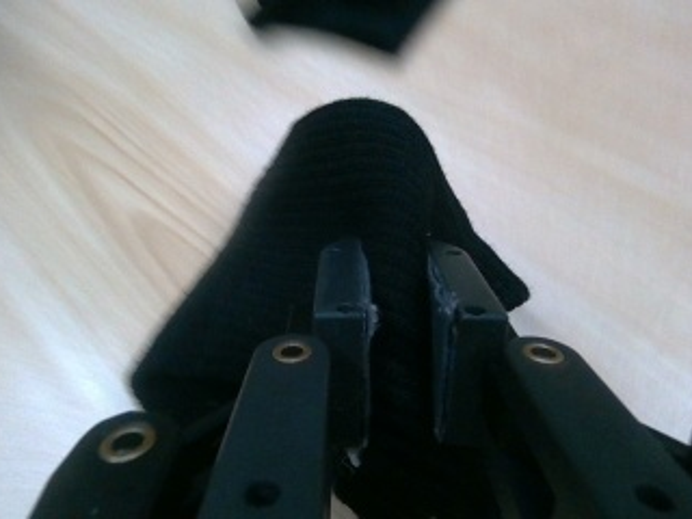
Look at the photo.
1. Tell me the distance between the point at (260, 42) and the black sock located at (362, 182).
0.142m
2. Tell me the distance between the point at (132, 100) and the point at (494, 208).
0.149m
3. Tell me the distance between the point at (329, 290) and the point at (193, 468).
0.034m
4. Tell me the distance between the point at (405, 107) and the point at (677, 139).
0.102m
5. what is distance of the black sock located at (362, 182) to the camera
0.100m
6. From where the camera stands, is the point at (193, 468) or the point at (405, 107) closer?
the point at (193, 468)
